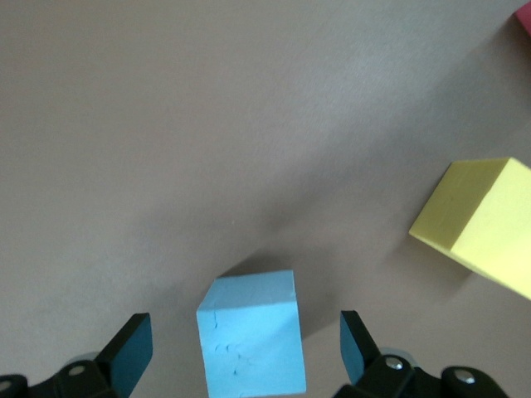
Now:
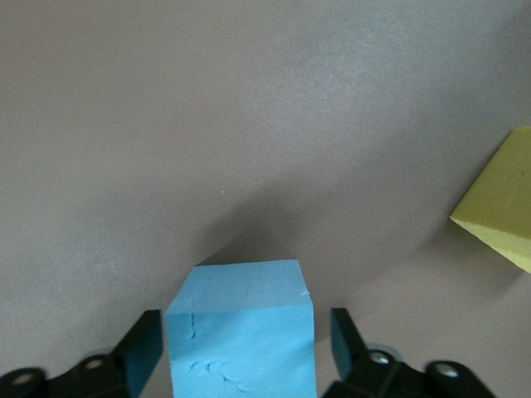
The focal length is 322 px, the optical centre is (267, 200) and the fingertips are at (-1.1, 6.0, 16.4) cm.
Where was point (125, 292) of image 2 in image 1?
[165, 300]
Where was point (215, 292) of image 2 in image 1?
[230, 296]
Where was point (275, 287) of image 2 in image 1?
[273, 291]
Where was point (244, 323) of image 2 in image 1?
[250, 317]
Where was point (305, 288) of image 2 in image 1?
[294, 290]
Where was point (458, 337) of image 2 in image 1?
[425, 326]
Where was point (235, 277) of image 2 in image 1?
[245, 285]
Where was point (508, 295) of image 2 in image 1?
[462, 291]
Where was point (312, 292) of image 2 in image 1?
[301, 294]
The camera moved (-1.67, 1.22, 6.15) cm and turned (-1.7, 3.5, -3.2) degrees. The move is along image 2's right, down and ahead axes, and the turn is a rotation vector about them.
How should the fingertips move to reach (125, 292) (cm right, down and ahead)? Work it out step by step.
Same point in image 1: (165, 300)
Lens distortion: small
With the camera's turn undone = (165, 300) rotated by (1.7, -3.5, 3.2) degrees = (139, 285)
Shift in x = 139 − 125 = 14 px
Pixels from centre = 139 − 267 = -128 px
Depth = (focal length × move right − pixels from centre × move ahead) / shift = (322 × (-1.67) − (-128) × 6.15) / 14 = (-537.74 − (-787.2)) / 14 = 249.46 / 14 = 17.8 cm
Right of the camera = (x − centre x) × depth / focal length = (125 − 267) × 17.8 / 322 = -7.8 cm
Down from the camera = (y − centre y) × depth / focal length = (292 − 200) × 17.8 / 322 = 5.1 cm
From the fingertips = (right, down, depth) − fingertips = (-7.8, 5.1, 17.8) − (-1.1, 6.0, 16.4) = (-6.7, -0.9, 1.4) cm
Between the fingers? no
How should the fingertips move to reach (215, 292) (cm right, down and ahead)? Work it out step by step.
Same point in image 1: (230, 296)
Lens distortion: small
With the camera's turn undone = (230, 296) rotated by (1.7, -3.5, 3.2) degrees = (205, 284)
Shift in x = 205 − 215 = -10 px
Pixels from centre = 205 − 267 = -62 px
Depth = (focal length × move right − pixels from centre × move ahead) / shift = (322 × (-1.67) − (-62) × 6.15) / (-10) = (-537.74 − (-381.3)) / (-10) = -156.44 / (-10) = 15.6 cm
Right of the camera = (x − centre x) × depth / focal length = (215 − 267) × 15.6 / 322 = -2.5 cm
Down from the camera = (y − centre y) × depth / focal length = (292 − 200) × 15.6 / 322 = 4.5 cm
From the fingertips = (right, down, depth) − fingertips = (-2.5, 4.5, 15.6) − (-1.1, 6.0, 16.4) = (-1.4, -1.5, -0.8) cm
Between the fingers? maybe
